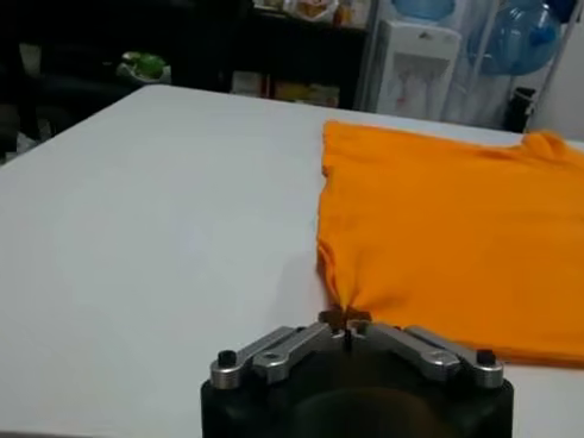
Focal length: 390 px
what depth is the surface at (425, 37) at
a: 151.9 cm b: 69.4 cm
Answer: a
checking depth order, the surface at (479, 335) or the shirt at (500, 250) nearer the camera?
a: the shirt at (500, 250) b: the surface at (479, 335)
Answer: b
Is the surface at (251, 327) out past 20 cm from the camera?
a: No b: Yes
Answer: b
How far is the surface at (427, 99) from the shirt at (500, 250)?
a: 149.7 cm b: 50.6 cm c: 87.0 cm
Answer: a
Of the surface at (504, 217) and the surface at (427, 99), is the latter farther from the camera?
a: No b: Yes
Answer: b
What's the camera's distance to the surface at (214, 345)?
a: 45.7 cm b: 23.0 cm
Answer: b
Distance of the surface at (51, 321) from the lens?
a: 97.4 cm b: 11.7 cm c: 48.1 cm d: 23.7 cm
Answer: d
